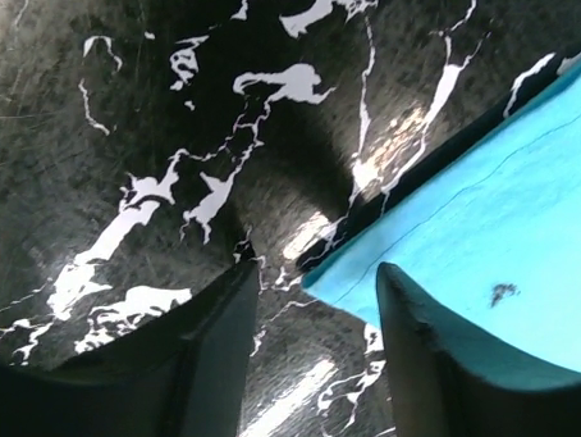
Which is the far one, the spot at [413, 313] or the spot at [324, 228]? The spot at [324, 228].
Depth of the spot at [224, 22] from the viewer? Around 4.3 in.
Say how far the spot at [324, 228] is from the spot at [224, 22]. Around 2.6 in.
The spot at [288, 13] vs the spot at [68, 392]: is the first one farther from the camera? Yes.
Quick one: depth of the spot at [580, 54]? Around 5.1 in.
